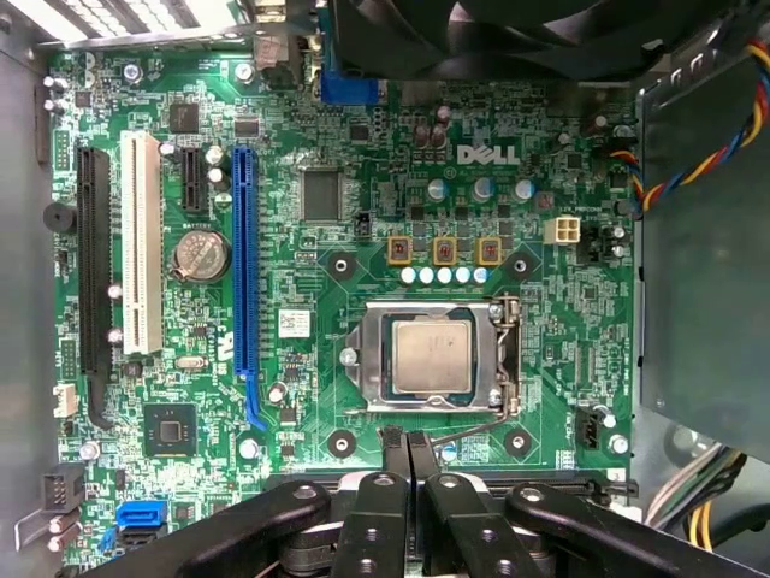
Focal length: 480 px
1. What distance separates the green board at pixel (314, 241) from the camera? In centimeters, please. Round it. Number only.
20
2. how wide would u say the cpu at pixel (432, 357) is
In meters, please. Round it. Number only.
0.03
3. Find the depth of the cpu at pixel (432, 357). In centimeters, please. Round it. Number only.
20
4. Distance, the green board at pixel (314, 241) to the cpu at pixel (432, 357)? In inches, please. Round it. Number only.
3
